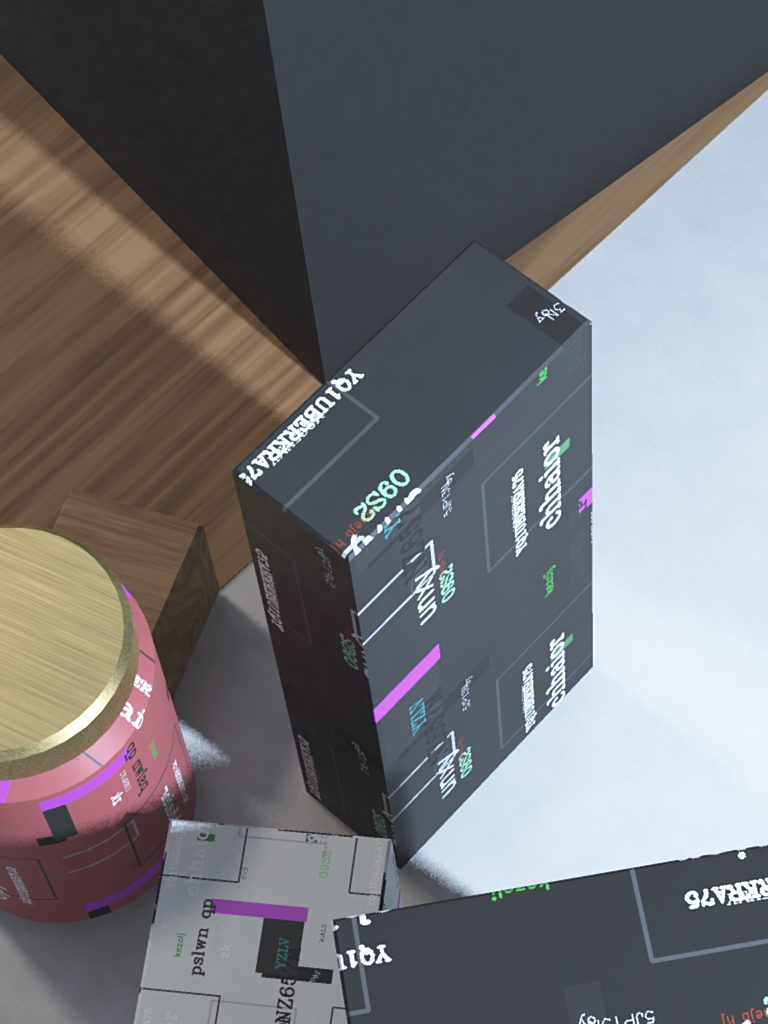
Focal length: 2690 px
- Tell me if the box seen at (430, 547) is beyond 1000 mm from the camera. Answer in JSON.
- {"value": false}
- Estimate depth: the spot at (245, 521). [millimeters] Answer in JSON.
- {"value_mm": 625}
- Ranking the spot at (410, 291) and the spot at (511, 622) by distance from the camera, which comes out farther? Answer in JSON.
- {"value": "spot at (410, 291)"}
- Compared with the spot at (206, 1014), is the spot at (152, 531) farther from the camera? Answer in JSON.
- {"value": true}
